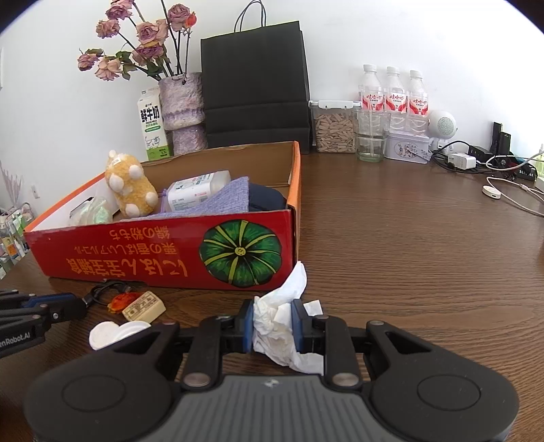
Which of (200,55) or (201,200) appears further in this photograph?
(200,55)

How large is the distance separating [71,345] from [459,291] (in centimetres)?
33.8

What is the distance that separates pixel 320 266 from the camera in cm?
22.1

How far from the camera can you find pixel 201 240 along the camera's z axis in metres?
0.173

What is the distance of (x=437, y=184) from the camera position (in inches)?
14.71

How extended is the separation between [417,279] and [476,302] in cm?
6.1

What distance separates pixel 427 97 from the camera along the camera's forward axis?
472 mm

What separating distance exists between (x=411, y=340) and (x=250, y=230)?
119 mm

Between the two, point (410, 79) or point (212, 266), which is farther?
point (410, 79)

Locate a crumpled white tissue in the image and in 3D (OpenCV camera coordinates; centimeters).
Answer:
(278,316), at (0.3, 3.5, 12.2)

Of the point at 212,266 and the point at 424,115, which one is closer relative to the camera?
the point at 212,266

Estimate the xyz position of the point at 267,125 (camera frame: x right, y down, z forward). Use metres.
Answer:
(-0.012, -0.281, 0.546)

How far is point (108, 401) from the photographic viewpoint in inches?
1.56

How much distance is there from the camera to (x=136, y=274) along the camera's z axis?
203mm

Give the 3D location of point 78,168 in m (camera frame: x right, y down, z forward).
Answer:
(-0.892, -0.354, 0.869)

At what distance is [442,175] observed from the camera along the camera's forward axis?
0.411m

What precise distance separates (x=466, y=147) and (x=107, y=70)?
0.975 meters

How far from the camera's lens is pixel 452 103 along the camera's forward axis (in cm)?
48.0
